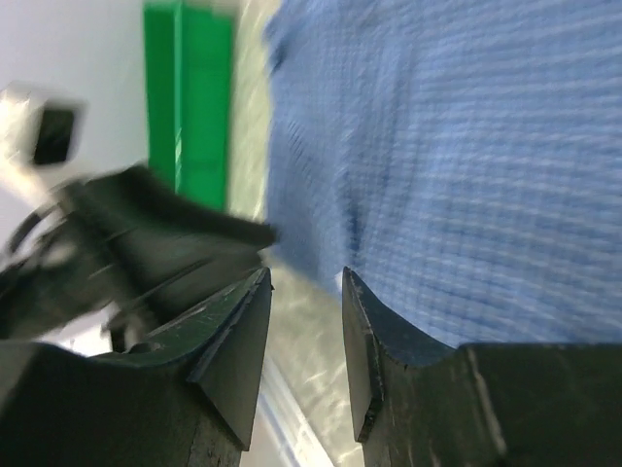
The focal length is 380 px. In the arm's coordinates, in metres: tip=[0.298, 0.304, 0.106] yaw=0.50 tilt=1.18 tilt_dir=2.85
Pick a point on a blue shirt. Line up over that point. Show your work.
Blue shirt: at (457, 165)
Where the gripper would land: (449, 256)
Error right in the picture ≈ 0.003 m
Error up in the picture ≈ 0.044 m
Picture right, in the arm's axes = (cos(yaw), sin(yaw)) = (cos(0.50), sin(0.50)) = (0.878, 0.479)
Picture up, in the arm's axes = (-sin(yaw), cos(yaw)) = (-0.479, 0.878)
Move = error right * picture right + error up * picture up = 0.003 * (0.878, 0.479) + 0.044 * (-0.479, 0.878) = (-0.018, 0.040) m
Target = tip + move = (0.298, 0.304) + (-0.018, 0.040) = (0.280, 0.344) m
Length of the move = sqrt((-0.018)^2 + 0.040^2) = 0.044 m
Lined up before moving (within 0.02 m)? 0.044 >= 0.02, so no
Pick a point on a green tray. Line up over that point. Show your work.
Green tray: at (190, 98)
Where the gripper would land: (449, 256)
Error right in the picture ≈ -0.334 m
Error up in the picture ≈ 0.124 m
Picture right, in the arm's axes = (cos(yaw), sin(yaw)) = (cos(0.50), sin(0.50)) = (0.878, 0.479)
Picture up, in the arm's axes = (-sin(yaw), cos(yaw)) = (-0.479, 0.878)
Move = error right * picture right + error up * picture up = -0.334 * (0.878, 0.479) + 0.124 * (-0.479, 0.878) = (-0.353, -0.051) m
Target = tip + move = (0.298, 0.304) + (-0.353, -0.051) = (-0.055, 0.253) m
Length of the move = sqrt((-0.353)^2 + (-0.051)^2) = 0.357 m
Lined up before moving (within 0.02 m)? 0.357 >= 0.02, so no
